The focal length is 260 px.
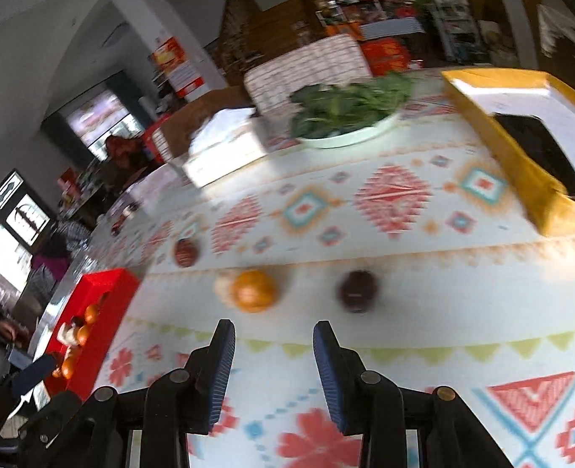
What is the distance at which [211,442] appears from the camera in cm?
13.1

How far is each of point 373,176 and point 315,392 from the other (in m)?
0.209

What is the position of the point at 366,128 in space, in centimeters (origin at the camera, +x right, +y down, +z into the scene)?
(9.8, -13.1, 29.0)

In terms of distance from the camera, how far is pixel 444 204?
0.619 feet

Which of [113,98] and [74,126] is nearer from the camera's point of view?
[74,126]

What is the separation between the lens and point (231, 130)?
0.413 meters

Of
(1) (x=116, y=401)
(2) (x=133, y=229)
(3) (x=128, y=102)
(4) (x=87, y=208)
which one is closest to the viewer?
(1) (x=116, y=401)

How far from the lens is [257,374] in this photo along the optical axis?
16.0cm

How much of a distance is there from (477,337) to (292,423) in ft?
0.399

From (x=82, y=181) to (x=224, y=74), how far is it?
2.684m

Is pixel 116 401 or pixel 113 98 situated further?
pixel 113 98

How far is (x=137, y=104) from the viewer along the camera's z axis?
17.636 ft

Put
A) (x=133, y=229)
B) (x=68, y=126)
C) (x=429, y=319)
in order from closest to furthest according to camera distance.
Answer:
(x=429, y=319), (x=133, y=229), (x=68, y=126)

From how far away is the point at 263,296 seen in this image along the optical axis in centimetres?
18.4

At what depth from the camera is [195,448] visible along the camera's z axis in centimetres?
13.0

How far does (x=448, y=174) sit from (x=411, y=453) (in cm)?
22.6

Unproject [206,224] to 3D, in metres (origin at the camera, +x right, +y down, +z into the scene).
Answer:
(-0.110, -0.014, 0.344)

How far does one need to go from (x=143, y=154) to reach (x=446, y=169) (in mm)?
4013

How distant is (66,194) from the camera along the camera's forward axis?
327.1 cm

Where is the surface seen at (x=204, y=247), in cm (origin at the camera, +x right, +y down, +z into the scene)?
(-10.1, 1.5, 30.6)

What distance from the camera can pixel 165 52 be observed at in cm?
192.8

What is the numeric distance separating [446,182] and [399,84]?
159 mm

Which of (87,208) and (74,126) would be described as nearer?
(87,208)
